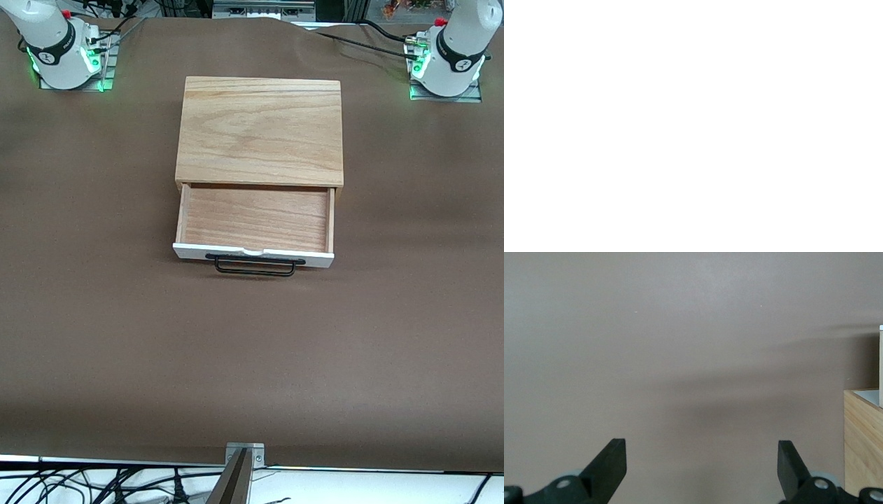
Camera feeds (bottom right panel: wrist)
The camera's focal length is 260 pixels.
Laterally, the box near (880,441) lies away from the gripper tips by 29 cm right.
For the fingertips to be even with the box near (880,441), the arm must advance 27 cm.
